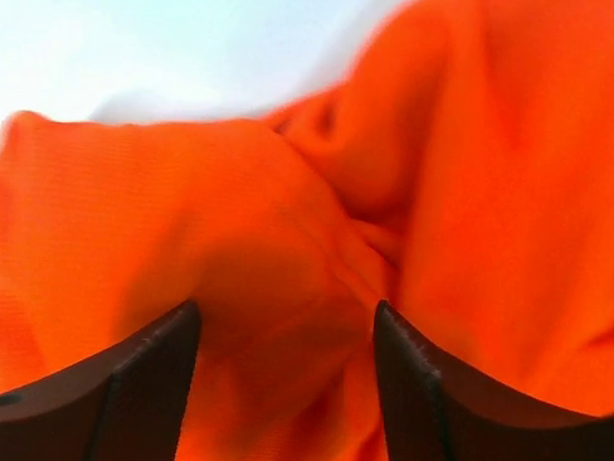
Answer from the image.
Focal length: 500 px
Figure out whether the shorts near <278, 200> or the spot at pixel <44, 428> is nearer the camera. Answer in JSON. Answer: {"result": "spot at pixel <44, 428>"}
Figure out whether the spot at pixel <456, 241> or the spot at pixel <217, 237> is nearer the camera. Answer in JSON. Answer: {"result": "spot at pixel <217, 237>"}
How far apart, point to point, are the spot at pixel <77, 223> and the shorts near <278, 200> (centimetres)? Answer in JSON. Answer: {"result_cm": 6.0}
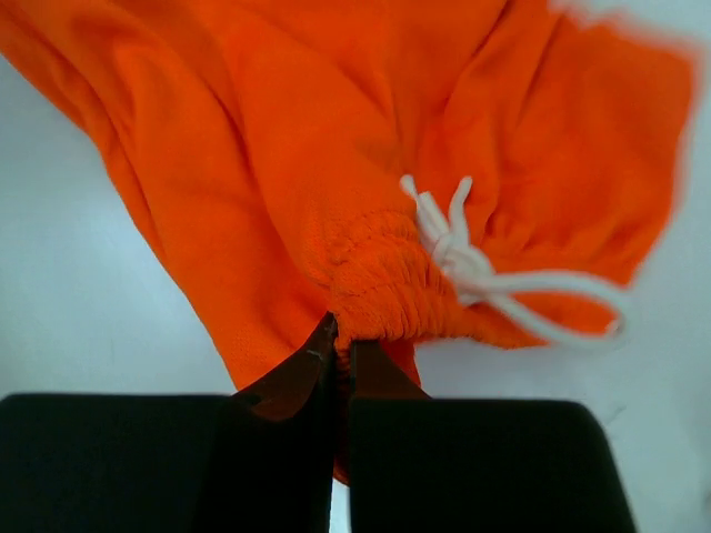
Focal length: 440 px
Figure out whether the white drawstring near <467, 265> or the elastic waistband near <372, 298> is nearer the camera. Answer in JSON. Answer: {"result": "elastic waistband"}
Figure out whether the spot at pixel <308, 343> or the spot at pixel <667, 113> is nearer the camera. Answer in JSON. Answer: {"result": "spot at pixel <308, 343>"}
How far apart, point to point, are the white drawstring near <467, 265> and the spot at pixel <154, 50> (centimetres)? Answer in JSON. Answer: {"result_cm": 21.9}
